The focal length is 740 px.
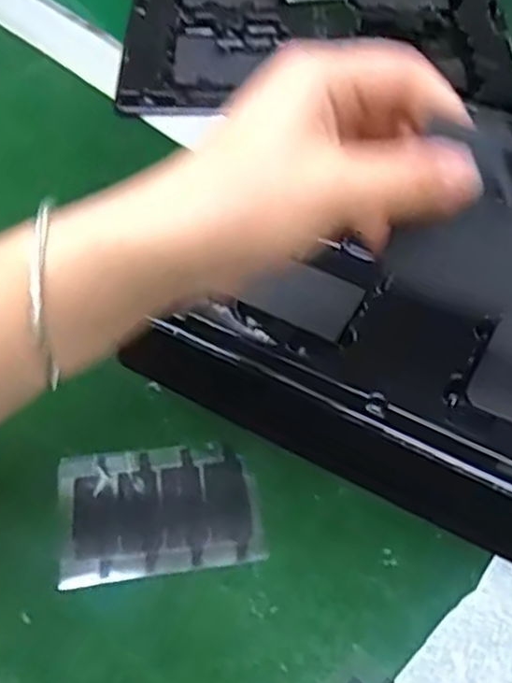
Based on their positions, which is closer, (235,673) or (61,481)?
(235,673)

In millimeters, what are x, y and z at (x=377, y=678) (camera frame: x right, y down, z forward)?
(52, 144, 306)

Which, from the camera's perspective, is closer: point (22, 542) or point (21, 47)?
point (22, 542)

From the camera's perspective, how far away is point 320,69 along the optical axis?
0.250 meters

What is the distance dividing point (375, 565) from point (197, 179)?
7.66 inches

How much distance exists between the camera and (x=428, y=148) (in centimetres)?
25.1

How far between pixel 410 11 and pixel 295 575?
454 mm

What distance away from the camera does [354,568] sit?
336 mm

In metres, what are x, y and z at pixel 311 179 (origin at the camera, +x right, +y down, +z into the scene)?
(0.019, -0.053, 0.247)

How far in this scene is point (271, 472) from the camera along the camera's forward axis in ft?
1.207

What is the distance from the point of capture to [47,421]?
1.229ft

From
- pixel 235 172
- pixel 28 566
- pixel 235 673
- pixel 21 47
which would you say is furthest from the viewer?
pixel 21 47

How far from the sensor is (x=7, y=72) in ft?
1.867

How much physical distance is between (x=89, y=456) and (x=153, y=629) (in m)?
0.094

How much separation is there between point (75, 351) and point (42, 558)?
12.0 centimetres

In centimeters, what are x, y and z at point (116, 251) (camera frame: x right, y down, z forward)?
(-4.5, -2.9, 24.5)

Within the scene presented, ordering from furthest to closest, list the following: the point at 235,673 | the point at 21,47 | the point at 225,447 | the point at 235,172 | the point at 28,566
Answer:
1. the point at 21,47
2. the point at 225,447
3. the point at 28,566
4. the point at 235,673
5. the point at 235,172

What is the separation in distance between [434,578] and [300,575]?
6.2cm

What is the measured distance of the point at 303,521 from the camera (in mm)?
352

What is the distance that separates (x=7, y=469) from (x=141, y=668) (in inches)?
4.77

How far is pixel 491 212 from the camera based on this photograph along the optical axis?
1.219ft

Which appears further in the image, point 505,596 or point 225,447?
point 225,447

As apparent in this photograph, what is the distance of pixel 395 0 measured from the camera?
0.597 m
